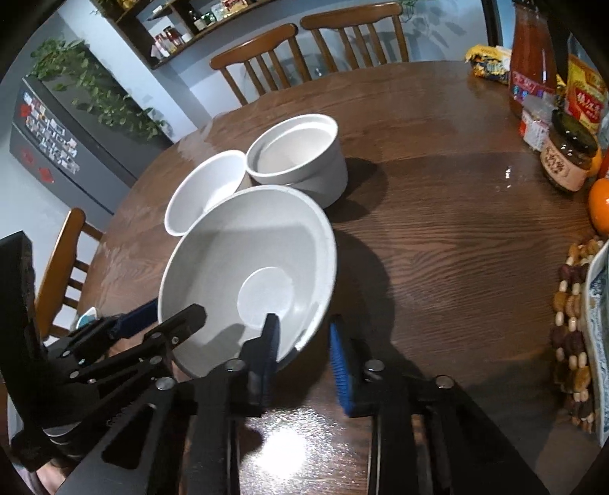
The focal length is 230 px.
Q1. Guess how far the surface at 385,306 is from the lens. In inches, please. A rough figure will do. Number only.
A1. 6

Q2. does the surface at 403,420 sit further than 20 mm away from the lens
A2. yes

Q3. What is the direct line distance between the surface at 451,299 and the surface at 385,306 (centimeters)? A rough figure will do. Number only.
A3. 5

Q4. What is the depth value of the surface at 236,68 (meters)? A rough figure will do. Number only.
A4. 0.83

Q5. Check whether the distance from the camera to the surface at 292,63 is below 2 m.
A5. yes

